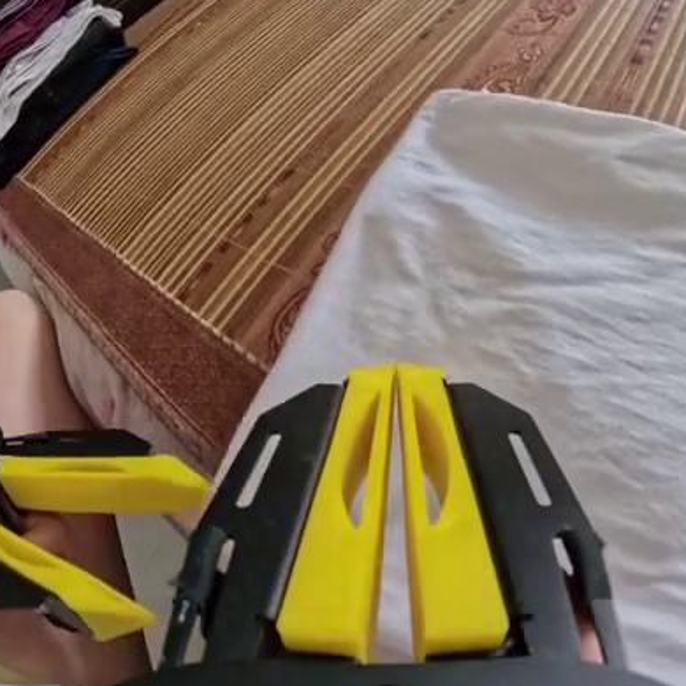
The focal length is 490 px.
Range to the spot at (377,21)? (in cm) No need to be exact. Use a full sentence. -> From where the picture was taken, the spot at (377,21) is about 52 cm away.
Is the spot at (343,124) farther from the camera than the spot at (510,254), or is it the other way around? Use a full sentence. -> Of the spot at (343,124) and the spot at (510,254), the one sitting further away is the spot at (343,124).
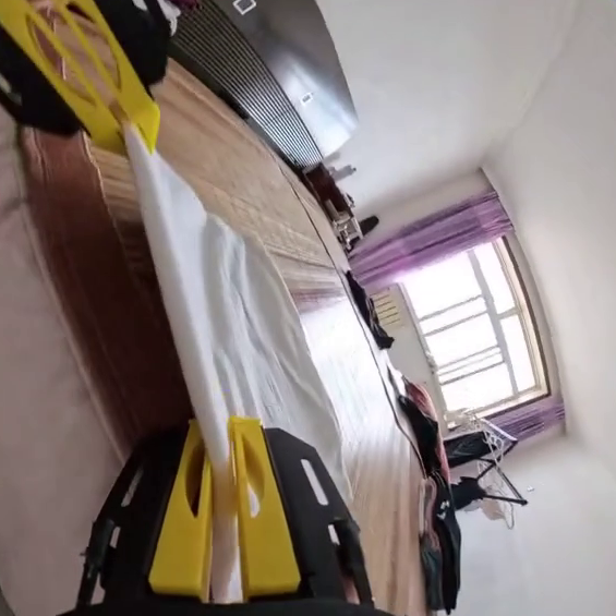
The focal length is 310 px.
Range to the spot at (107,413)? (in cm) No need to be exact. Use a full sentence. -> From where the picture was taken, the spot at (107,413) is about 16 cm away.
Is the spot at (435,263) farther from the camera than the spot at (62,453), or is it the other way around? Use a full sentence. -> Of the spot at (435,263) and the spot at (62,453), the one sitting further away is the spot at (435,263).
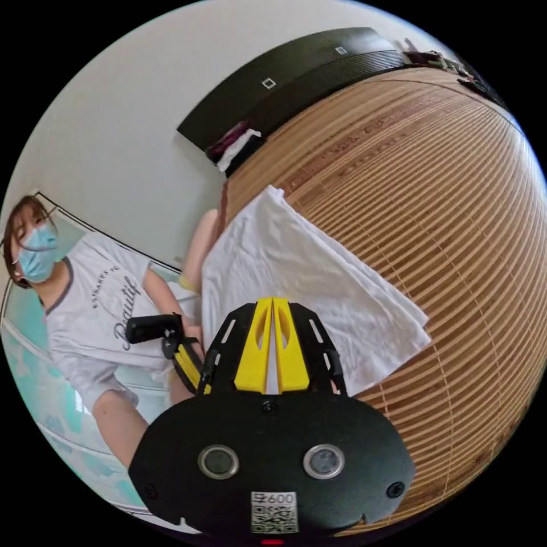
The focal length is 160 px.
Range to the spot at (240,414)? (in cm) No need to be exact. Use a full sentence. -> From where the picture was taken, the spot at (240,414) is about 4 cm away.
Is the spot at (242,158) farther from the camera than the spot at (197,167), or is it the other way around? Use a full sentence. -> Of the spot at (242,158) and the spot at (197,167), the one sitting further away is the spot at (197,167).
